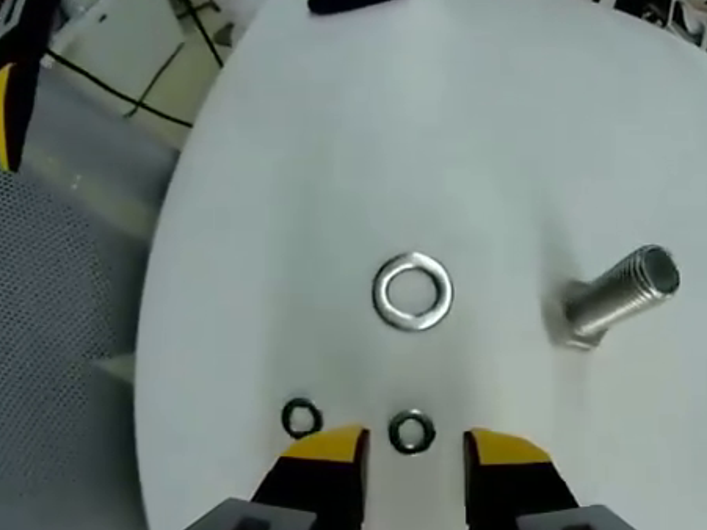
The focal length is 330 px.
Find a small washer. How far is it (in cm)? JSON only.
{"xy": [409, 433], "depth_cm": 12.7}
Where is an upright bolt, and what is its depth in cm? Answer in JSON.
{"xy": [613, 298], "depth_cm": 9.4}
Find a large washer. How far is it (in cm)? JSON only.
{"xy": [414, 292], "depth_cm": 14.5}
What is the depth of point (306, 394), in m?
0.13
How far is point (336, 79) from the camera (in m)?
0.19
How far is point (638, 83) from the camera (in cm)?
20.3
